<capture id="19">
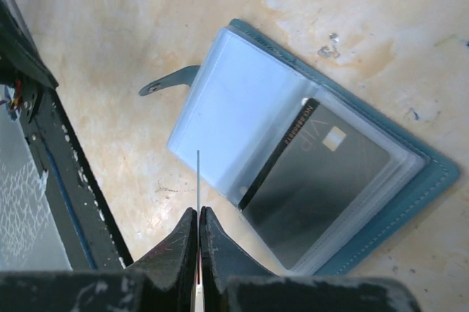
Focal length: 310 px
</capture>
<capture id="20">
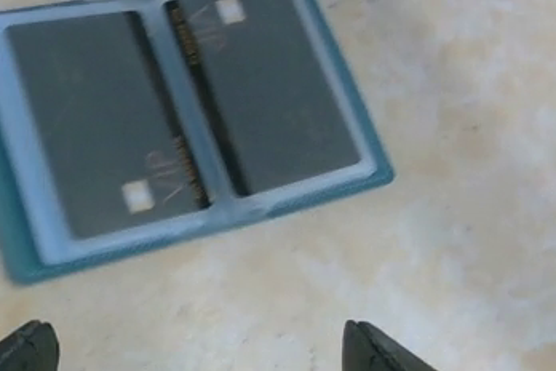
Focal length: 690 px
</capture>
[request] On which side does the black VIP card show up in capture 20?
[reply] Left
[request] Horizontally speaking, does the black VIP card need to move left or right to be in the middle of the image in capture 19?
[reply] Left
